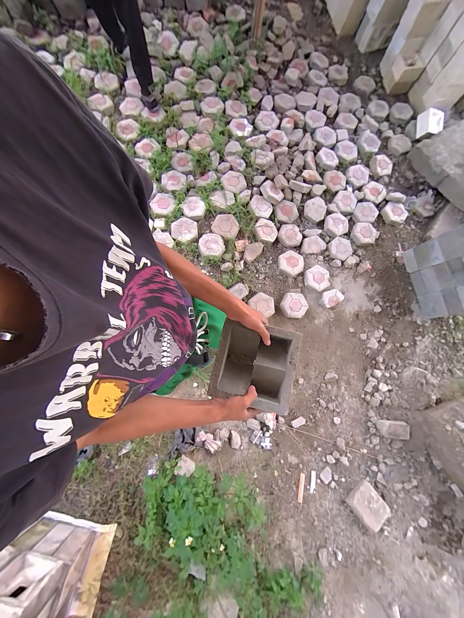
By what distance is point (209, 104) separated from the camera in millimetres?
1691

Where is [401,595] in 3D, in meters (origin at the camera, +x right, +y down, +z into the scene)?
(0.923, 1.565, 1.097)

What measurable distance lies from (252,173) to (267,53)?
1.11 meters

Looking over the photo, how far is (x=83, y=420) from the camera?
0.23m

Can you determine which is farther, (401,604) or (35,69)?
(401,604)

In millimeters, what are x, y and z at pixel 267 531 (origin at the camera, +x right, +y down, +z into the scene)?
(216, 1339, 1207)

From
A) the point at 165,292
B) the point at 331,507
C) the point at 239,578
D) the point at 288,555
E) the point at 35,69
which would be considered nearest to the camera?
the point at 35,69

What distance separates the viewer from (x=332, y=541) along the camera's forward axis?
1.23 metres

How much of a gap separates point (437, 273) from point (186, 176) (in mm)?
2044

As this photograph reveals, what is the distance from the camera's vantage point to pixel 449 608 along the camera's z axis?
3.462 ft

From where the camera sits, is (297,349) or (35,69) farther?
(297,349)

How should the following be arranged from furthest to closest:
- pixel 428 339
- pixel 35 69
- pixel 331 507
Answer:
pixel 428 339, pixel 331 507, pixel 35 69

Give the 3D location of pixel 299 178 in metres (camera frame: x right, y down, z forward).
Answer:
(0.563, -1.096, 1.681)

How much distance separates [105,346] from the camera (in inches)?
9.46

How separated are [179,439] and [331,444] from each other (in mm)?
1070

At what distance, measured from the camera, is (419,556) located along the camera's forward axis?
3.873 feet

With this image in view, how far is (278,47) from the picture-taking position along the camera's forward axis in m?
1.78

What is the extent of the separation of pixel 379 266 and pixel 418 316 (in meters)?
0.51

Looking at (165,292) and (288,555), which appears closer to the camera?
(165,292)

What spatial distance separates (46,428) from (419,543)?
211.6 cm

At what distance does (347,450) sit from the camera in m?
1.43

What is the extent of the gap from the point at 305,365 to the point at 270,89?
7.949 feet

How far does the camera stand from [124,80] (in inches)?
63.44
